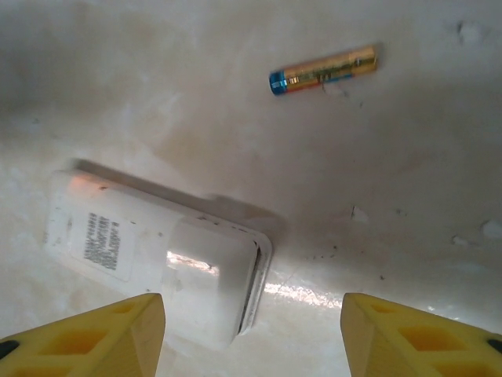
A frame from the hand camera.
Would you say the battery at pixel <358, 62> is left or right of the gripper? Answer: Right!
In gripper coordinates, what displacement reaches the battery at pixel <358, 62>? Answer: Right 41 mm, up 66 mm, forward 59 mm
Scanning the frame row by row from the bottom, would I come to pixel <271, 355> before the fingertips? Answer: Yes
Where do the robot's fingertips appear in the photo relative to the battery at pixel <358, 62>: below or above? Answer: Below
